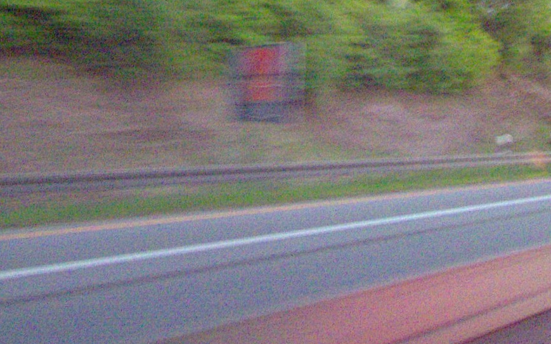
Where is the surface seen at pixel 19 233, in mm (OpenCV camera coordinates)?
(-3666, 843, 9026)

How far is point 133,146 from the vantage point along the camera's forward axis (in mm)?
16026

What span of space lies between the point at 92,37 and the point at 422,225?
11.9 metres

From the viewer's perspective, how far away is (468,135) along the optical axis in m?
27.1

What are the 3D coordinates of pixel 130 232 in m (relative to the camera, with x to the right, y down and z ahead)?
(-2.10, 0.84, 9.17)

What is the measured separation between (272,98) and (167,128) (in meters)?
3.25

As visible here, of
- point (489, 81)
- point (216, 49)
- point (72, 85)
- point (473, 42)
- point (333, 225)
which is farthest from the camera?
point (489, 81)

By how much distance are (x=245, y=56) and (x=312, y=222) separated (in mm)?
8029

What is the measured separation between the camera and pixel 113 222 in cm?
1020

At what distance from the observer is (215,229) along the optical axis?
936 centimetres

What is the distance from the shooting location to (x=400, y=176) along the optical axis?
1710 centimetres

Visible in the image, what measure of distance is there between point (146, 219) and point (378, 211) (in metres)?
4.12

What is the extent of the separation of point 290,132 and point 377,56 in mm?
8438

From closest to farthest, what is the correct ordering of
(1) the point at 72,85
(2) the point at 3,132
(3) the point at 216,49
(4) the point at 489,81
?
(2) the point at 3,132 < (1) the point at 72,85 < (3) the point at 216,49 < (4) the point at 489,81

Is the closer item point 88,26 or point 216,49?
point 88,26

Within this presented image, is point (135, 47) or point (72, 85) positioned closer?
point (72, 85)

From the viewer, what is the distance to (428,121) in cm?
2653

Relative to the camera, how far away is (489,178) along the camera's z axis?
59.3 ft

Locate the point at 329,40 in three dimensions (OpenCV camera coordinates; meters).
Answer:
(1.94, -4.62, 22.59)

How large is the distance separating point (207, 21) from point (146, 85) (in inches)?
142

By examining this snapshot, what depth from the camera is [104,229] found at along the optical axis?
9.47 meters

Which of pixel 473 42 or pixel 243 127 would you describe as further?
pixel 473 42

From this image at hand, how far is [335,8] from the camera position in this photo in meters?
24.4
